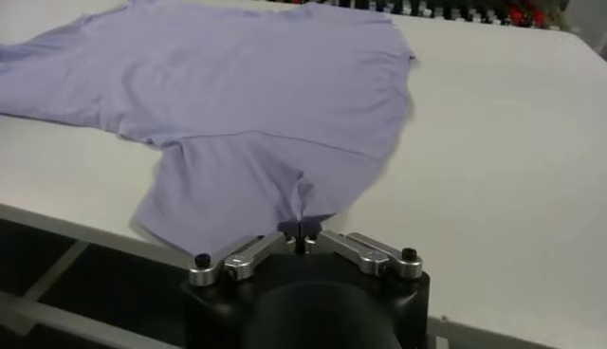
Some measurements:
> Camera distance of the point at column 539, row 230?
245 millimeters
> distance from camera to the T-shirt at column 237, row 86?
390 millimeters
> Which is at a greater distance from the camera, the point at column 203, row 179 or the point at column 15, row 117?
the point at column 15, row 117
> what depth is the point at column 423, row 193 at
271 millimeters
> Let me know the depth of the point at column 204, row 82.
396 millimeters
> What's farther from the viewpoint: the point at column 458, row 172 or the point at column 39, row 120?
the point at column 39, row 120
